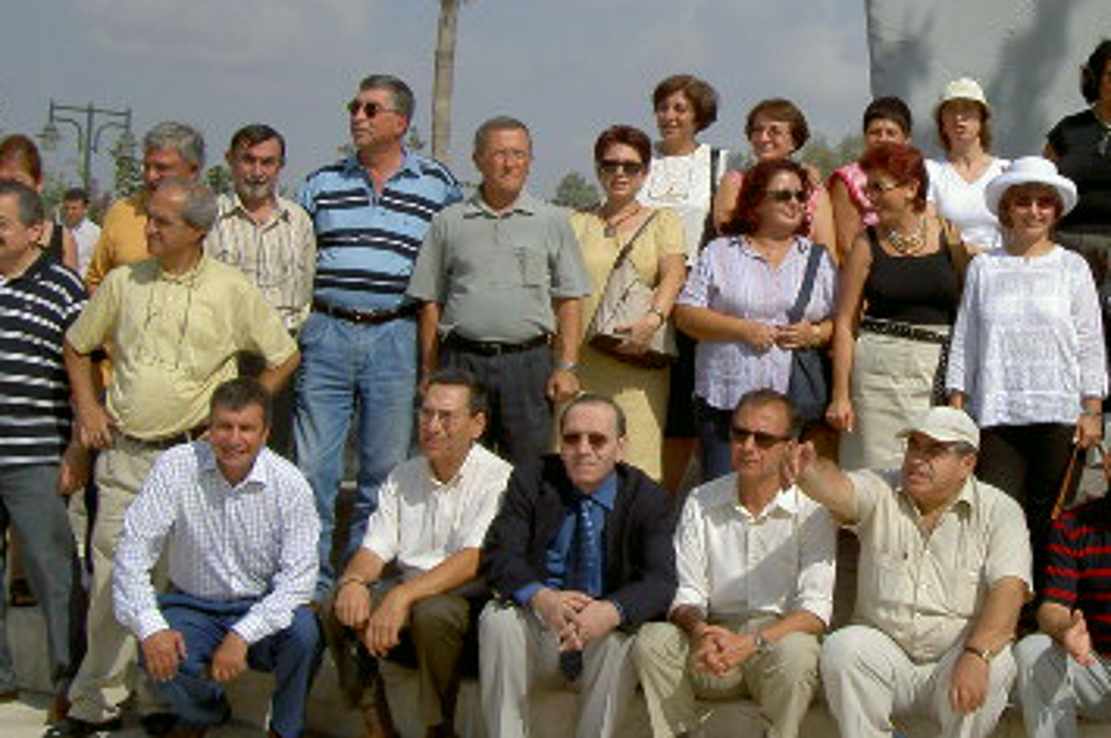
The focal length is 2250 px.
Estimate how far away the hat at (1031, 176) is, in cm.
700.0
